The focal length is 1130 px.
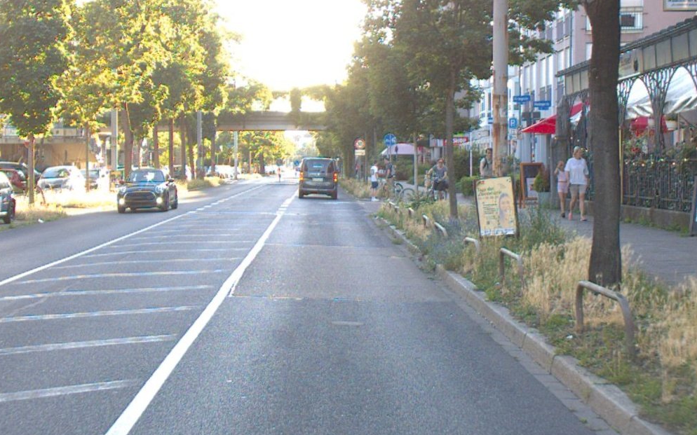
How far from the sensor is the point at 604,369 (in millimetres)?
8070

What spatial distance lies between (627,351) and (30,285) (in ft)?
29.3

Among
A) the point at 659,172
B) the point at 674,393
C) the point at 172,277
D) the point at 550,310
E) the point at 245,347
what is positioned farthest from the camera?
the point at 659,172

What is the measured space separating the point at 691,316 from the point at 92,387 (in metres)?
4.65

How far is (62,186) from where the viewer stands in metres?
49.7

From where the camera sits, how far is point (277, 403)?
24.8 feet

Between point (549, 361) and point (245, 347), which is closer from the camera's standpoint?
point (549, 361)

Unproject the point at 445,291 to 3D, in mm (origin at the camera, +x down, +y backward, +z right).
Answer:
(921, -14758, 1257)

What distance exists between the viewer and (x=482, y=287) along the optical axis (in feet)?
45.9

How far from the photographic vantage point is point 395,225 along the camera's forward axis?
28540mm

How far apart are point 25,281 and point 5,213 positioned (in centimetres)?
1626

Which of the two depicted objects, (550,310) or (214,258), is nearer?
(550,310)

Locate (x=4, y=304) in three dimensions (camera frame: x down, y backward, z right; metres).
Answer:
(0.90, -12.36, -3.73)

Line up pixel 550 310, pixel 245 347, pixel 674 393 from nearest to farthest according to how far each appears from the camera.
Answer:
pixel 674 393, pixel 245 347, pixel 550 310

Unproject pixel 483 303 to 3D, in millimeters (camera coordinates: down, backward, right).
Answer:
(937, -12979, 1539)

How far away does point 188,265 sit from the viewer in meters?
17.5

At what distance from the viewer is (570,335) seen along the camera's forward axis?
31.3 feet

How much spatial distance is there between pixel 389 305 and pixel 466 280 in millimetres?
2022

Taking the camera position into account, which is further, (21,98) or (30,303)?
(21,98)

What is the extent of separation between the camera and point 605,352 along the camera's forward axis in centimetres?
859

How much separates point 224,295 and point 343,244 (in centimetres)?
1003

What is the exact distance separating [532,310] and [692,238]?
8824 millimetres

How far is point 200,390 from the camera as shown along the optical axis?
7.85 metres
